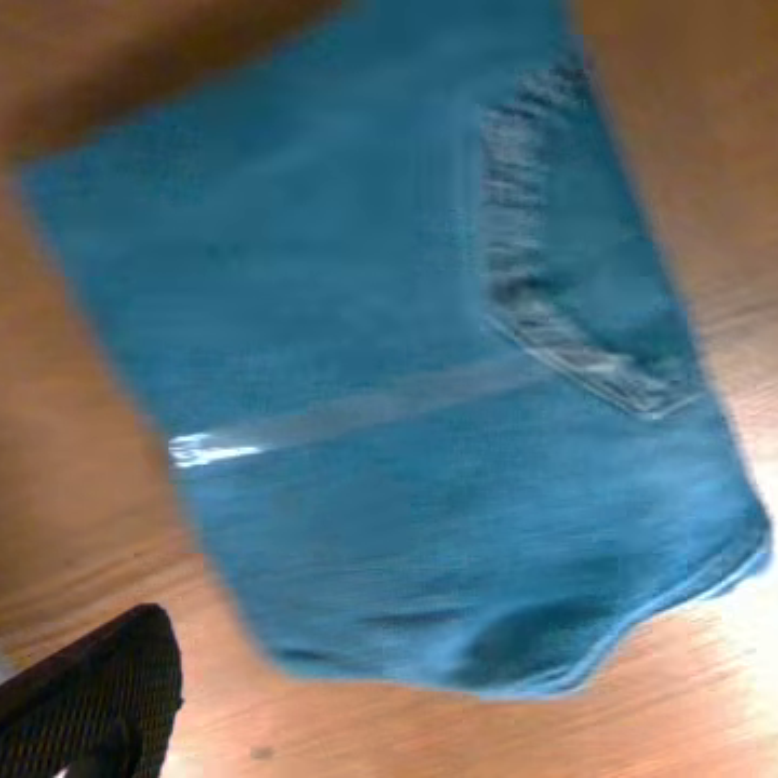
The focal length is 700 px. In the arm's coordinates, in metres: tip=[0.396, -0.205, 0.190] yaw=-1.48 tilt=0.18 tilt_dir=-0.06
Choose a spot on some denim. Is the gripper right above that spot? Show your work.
Denim: pixel (416, 390)
Spot straight below the gripper: (463, 362)
Gap right in the picture ≈ -0.019 m
Gap up in the picture ≈ -0.012 m
Picture right, in the arm's axes = (cos(yaw), sin(yaw)) = (cos(-1.48), sin(-1.48)) = (0.091, -0.996)
Picture up, in the arm's axes = (-sin(yaw), cos(yaw)) = (0.996, 0.091)
Move = gap right × picture right + gap up × picture up = -0.019 × (0.091, -0.996) + (-0.012) × (0.996, 0.091) = (-0.014, 0.018) m
Target = tip + move = (0.396, -0.205) + (-0.014, 0.018) = (0.382, -0.187) m
Distance to move = √((-0.014)² + 0.018²) = 0.023 m
Lined up (within 0.02 m)? 0.023 ≥ 0.02, so no
